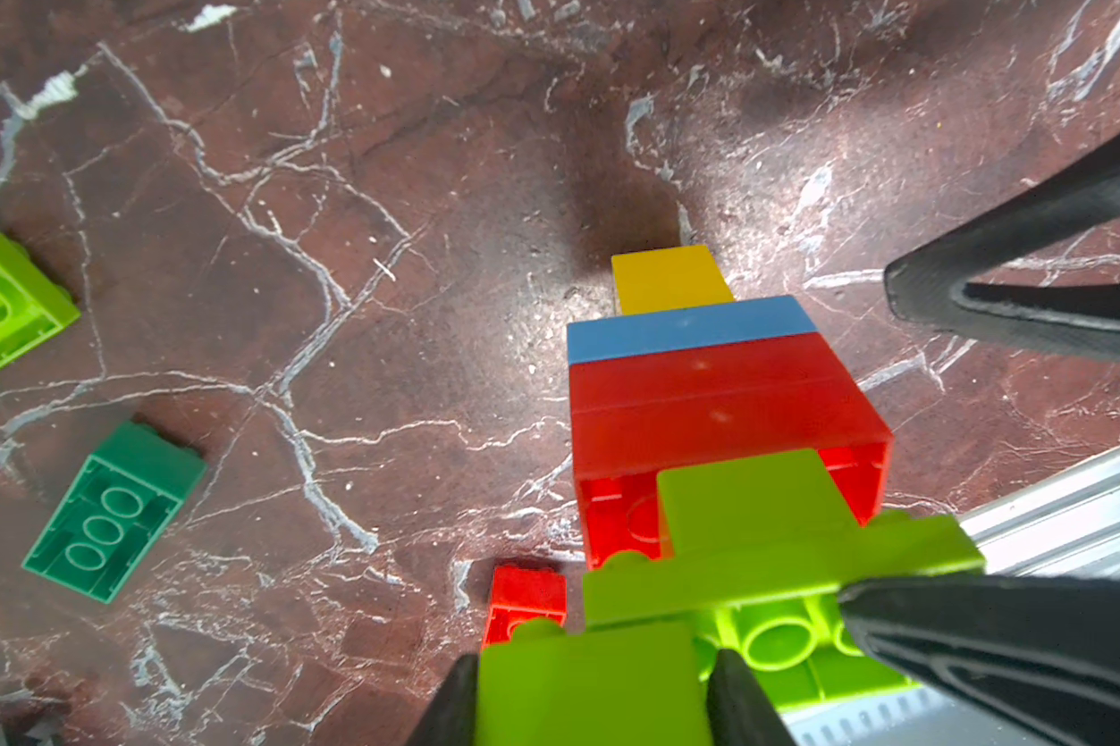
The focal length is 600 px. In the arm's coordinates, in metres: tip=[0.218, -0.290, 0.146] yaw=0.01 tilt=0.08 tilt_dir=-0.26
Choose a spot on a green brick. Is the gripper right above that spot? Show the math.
Green brick: pixel (141, 474)
Going straight down, the gripper lands at: (596, 676)
Offset right in the picture ~ -0.148 m
Offset up in the picture ~ -0.047 m, ignoring height (the point only appears above the landing spot because of the viewpoint)
Picture right, in the arm's axes = (cos(yaw), sin(yaw)) = (cos(0.01), sin(0.01)) = (1.000, 0.010)
Picture up, in the arm's axes = (-sin(yaw), cos(yaw)) = (-0.010, 1.000)
Move = offset right * picture right + offset up * picture up = -0.148 * (1.000, 0.010) + (-0.047) * (-0.010, 1.000) = (-0.148, -0.048) m
Goal = tip + move = (0.218, -0.290) + (-0.148, -0.048) = (0.070, -0.338) m
Distance to move = sqrt((-0.148)**2 + (-0.048)**2) = 0.156 m
Lined up (within 0.02 m)? 0.156 >= 0.02, so no
